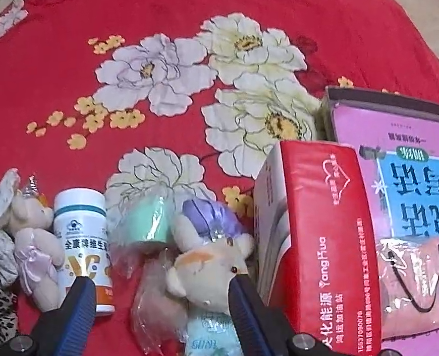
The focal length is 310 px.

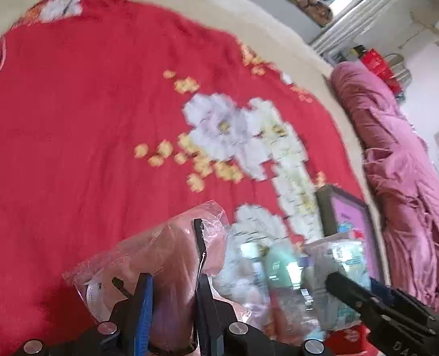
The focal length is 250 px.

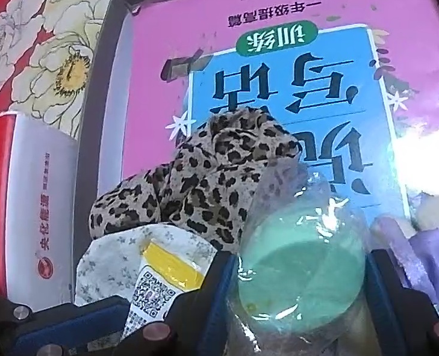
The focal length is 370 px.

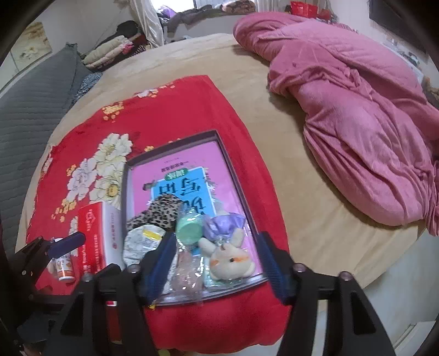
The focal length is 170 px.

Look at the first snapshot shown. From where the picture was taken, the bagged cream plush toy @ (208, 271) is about 19 cm away.
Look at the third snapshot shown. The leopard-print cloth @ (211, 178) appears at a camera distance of 15 cm.
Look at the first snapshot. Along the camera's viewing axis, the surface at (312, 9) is 47 cm out.
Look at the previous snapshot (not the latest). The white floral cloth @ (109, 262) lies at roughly 15 cm from the camera.
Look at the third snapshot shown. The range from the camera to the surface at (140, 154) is 23 cm.
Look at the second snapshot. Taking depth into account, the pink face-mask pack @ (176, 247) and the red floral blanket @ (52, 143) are 19 cm apart.
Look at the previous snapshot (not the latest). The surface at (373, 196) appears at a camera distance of 17 cm.
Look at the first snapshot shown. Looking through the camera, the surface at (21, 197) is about 21 cm away.
